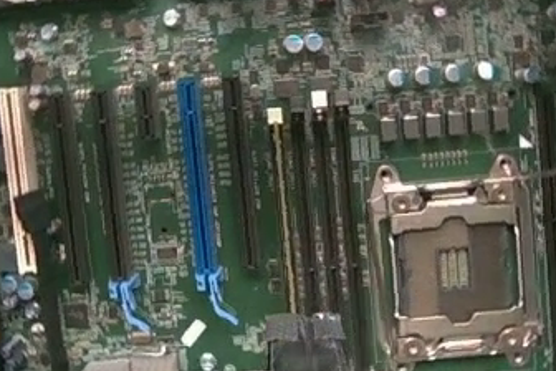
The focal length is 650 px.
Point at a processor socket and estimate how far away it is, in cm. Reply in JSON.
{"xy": [452, 257], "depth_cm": 30.6}
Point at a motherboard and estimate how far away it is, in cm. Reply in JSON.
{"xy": [393, 149], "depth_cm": 30.7}
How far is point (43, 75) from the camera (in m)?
0.307
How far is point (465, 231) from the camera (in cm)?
30.5
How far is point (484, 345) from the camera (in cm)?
30.6
